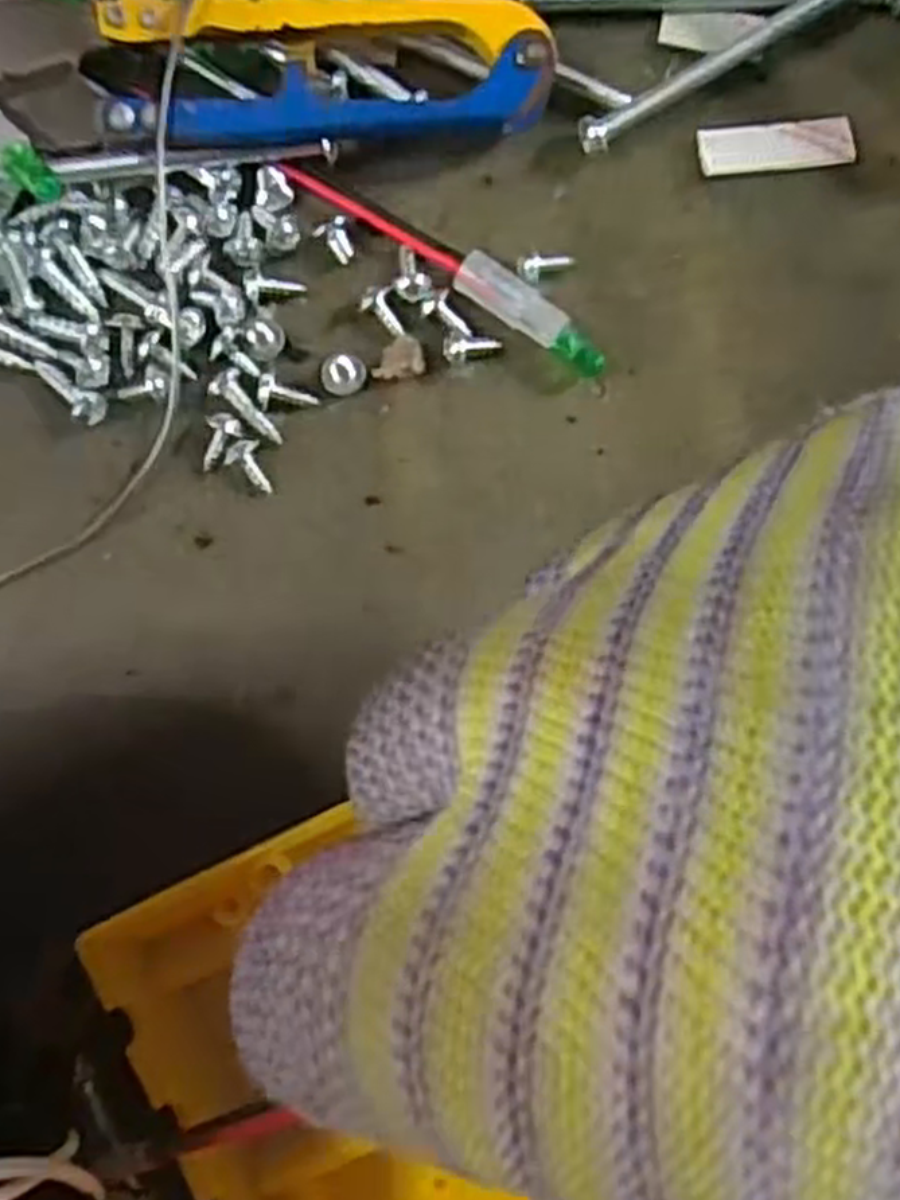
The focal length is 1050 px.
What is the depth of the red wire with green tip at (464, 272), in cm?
16.6
